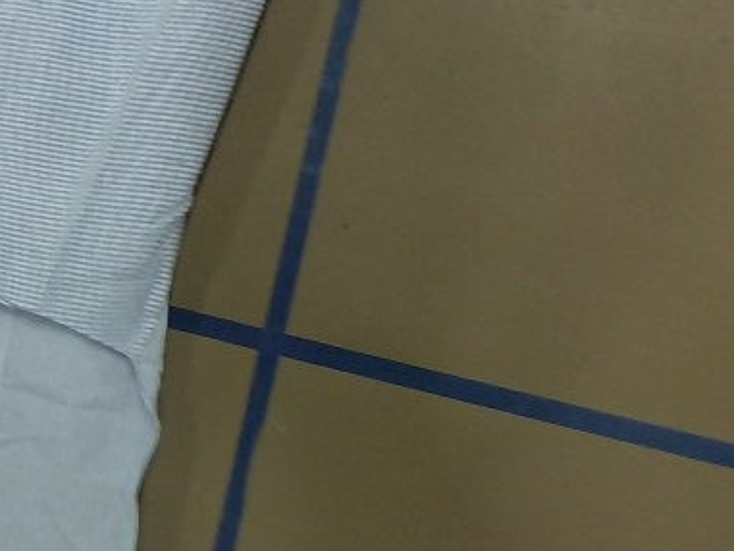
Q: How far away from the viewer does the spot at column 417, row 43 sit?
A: approximately 0.388 m
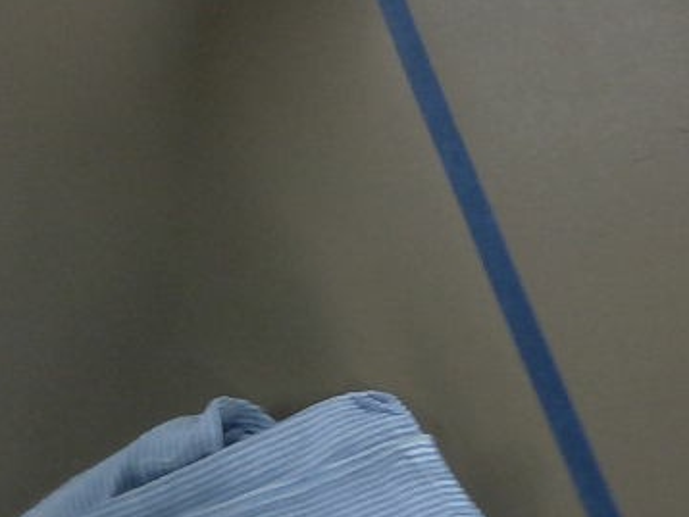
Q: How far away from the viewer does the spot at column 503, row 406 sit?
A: approximately 0.292 m
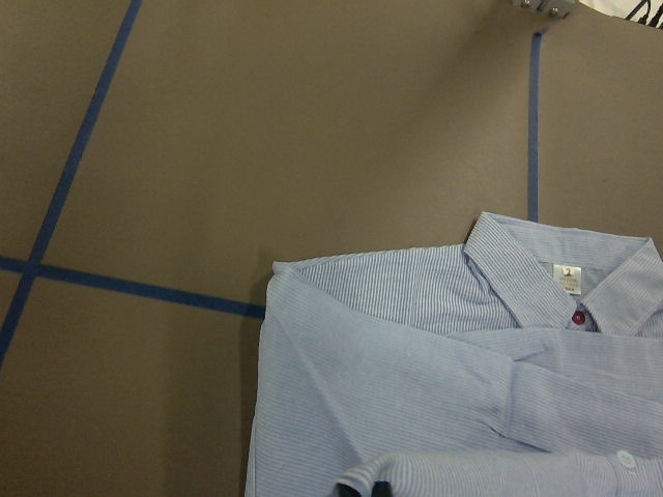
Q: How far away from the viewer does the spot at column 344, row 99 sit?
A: approximately 0.449 m
